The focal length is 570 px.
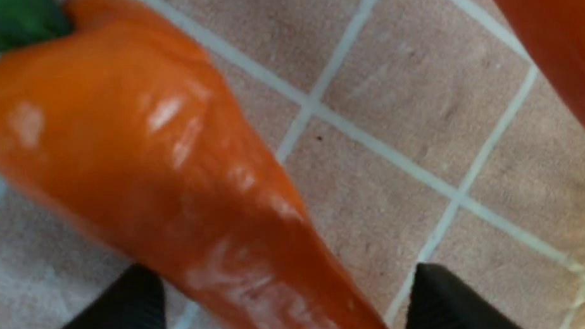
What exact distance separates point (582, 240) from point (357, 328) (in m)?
0.086

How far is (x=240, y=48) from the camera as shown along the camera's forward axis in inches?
4.75

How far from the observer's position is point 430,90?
13.9 centimetres

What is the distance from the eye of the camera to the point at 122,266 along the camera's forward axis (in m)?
0.119

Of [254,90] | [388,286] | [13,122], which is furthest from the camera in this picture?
[388,286]

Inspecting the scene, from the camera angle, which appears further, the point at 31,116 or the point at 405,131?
the point at 405,131

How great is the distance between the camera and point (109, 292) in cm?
9.8

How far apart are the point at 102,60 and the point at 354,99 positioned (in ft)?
0.218

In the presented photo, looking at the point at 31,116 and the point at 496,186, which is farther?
the point at 496,186

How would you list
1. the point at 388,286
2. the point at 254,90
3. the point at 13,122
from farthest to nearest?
the point at 388,286 → the point at 254,90 → the point at 13,122

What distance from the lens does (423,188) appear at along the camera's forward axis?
143 millimetres

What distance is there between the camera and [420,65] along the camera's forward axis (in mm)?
136

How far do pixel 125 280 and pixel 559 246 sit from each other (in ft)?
0.388

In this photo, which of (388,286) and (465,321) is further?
(388,286)

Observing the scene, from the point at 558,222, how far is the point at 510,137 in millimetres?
30

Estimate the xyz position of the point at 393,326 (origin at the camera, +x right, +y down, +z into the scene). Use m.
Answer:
(0.026, 0.041, 0.147)

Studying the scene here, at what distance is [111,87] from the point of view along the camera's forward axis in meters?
0.079

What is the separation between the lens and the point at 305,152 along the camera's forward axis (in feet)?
0.427

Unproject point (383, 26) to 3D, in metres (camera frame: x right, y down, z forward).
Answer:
(0.021, -0.032, 0.131)

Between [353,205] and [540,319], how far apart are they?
68 mm

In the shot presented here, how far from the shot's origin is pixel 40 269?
0.375 feet

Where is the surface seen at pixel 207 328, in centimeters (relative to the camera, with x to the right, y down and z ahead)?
(-1.9, 3.7, 13.0)

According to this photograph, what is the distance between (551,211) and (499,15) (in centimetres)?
5.5
